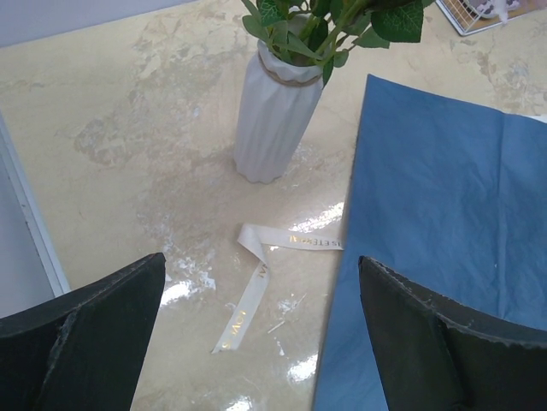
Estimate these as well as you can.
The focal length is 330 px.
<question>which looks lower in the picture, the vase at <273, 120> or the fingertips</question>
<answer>the fingertips</answer>
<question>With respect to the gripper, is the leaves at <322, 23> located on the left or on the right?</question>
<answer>right</answer>
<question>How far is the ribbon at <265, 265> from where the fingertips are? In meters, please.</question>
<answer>0.318</answer>
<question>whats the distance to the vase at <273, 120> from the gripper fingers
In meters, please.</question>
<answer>0.212</answer>
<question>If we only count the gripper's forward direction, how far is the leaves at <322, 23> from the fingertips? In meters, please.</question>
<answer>0.186</answer>
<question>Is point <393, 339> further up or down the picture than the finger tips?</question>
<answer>down</answer>
